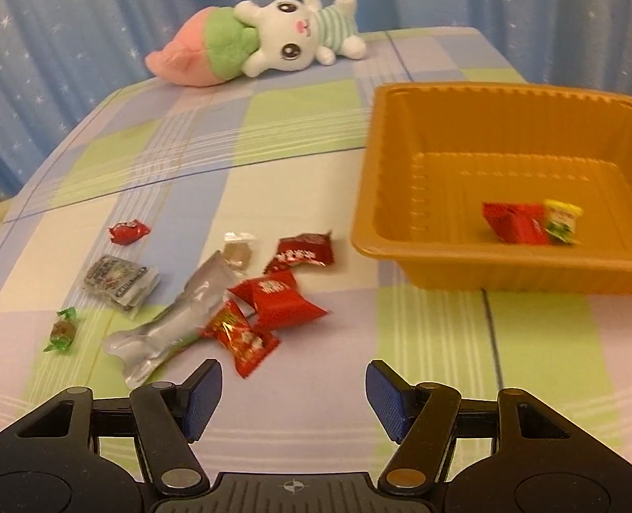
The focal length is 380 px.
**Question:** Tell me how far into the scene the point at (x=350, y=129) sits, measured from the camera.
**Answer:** 394 millimeters

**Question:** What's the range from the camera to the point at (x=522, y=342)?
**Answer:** 208 millimeters

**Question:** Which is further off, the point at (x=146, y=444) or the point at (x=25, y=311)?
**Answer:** The point at (x=25, y=311)

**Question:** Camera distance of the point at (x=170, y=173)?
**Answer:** 418 millimeters

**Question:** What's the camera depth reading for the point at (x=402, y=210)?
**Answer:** 274 millimeters

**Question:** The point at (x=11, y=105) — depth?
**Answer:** 824 millimeters

